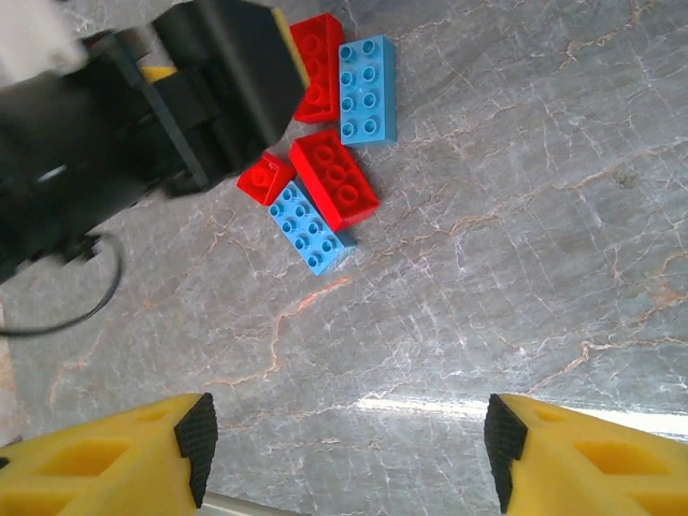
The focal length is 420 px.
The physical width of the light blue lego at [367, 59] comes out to 3.5 cm.
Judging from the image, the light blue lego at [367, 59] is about 6.4 cm long.
